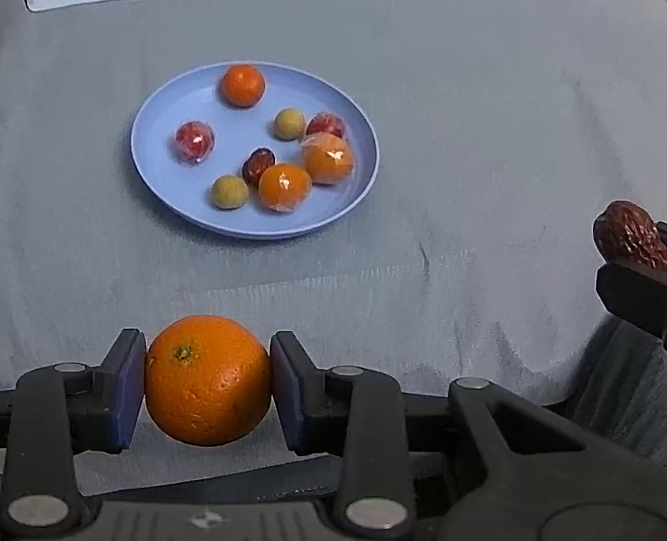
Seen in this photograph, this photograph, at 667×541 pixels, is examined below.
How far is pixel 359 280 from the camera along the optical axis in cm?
40.5

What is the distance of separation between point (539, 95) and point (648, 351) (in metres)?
0.317

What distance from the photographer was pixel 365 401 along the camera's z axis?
9.7 centimetres

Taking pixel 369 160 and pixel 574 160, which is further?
pixel 574 160

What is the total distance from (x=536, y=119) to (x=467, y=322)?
255 mm

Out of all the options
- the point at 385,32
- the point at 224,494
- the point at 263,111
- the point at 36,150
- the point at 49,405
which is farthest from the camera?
the point at 385,32

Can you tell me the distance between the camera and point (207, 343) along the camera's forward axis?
13.5 centimetres

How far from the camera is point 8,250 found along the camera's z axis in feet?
1.199

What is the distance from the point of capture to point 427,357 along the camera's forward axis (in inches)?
15.12

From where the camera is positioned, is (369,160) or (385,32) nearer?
(369,160)

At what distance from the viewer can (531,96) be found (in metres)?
0.562

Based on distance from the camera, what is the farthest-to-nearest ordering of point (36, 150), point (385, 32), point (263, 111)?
point (385, 32) > point (263, 111) > point (36, 150)

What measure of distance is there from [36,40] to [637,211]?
0.568 meters

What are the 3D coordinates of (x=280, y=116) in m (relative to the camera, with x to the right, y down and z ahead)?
(-0.042, -0.127, 0.461)

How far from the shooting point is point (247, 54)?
53.1 cm

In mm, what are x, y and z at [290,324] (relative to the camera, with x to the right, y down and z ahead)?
(-28, 36, 378)

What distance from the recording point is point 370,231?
43.1 cm

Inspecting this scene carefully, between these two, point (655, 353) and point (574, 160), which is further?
point (574, 160)

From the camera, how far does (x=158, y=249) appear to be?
0.392m

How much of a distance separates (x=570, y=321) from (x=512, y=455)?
371mm

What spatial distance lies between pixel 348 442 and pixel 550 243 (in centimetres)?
41.0

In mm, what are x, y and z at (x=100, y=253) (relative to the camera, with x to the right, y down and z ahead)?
(-163, -10, 382)

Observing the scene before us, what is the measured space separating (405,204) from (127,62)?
11.70 inches
